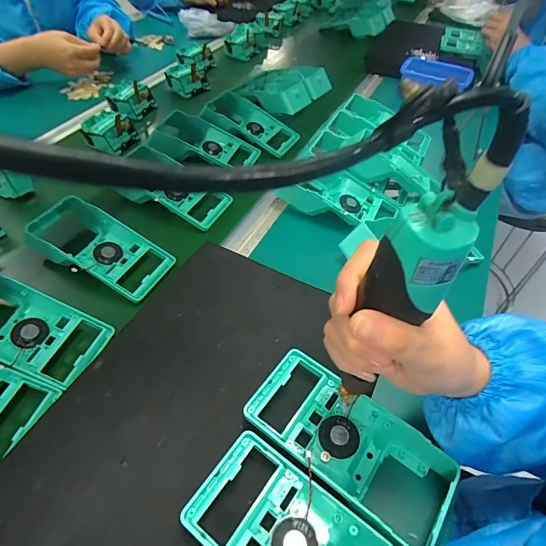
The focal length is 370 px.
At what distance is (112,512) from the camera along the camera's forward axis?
0.916 ft

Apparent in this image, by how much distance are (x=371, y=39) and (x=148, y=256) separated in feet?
3.127

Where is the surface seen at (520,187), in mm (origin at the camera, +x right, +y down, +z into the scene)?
(598, -207, 898)

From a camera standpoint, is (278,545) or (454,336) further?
(278,545)

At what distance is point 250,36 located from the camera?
0.964 m

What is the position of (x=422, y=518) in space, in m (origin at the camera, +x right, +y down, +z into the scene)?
(0.127, 0.209, 0.316)

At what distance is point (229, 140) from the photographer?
66.4 cm

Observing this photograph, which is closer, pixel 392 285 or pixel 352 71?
pixel 392 285

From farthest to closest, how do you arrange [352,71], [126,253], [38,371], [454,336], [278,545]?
[352,71] → [126,253] → [38,371] → [278,545] → [454,336]

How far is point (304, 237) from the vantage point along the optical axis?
0.543m

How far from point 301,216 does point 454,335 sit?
348 millimetres

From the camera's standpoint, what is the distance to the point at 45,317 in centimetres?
41.7

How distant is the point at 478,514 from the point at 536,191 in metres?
0.825

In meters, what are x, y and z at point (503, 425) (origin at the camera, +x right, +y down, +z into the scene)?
(0.158, 0.104, 0.254)

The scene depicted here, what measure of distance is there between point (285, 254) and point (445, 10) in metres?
1.186

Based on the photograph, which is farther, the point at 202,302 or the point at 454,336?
the point at 202,302

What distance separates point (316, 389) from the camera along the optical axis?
0.336m

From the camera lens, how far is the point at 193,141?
686 millimetres

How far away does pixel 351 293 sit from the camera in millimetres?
217

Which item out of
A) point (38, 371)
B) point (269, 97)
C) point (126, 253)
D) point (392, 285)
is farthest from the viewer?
point (269, 97)

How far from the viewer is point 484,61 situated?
0.909 m

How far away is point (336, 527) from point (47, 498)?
22.1 cm

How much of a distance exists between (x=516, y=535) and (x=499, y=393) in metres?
0.128
